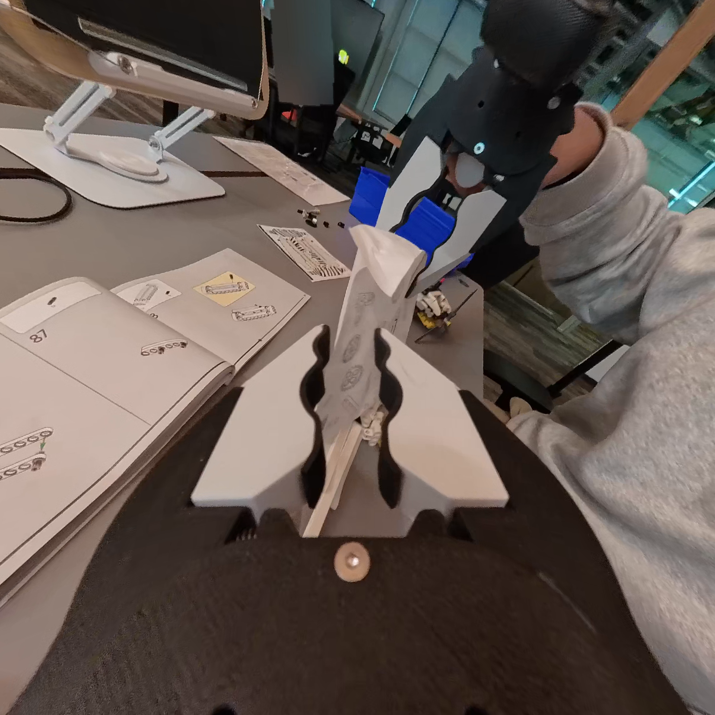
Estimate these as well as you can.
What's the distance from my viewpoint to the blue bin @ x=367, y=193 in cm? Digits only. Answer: 71.0
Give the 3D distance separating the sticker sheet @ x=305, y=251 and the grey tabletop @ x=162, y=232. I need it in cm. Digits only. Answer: 20.5
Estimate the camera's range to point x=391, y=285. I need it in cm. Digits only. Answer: 16.7
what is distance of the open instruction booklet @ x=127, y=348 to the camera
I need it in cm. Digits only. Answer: 20.5
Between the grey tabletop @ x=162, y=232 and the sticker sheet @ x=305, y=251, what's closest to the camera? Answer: grey tabletop
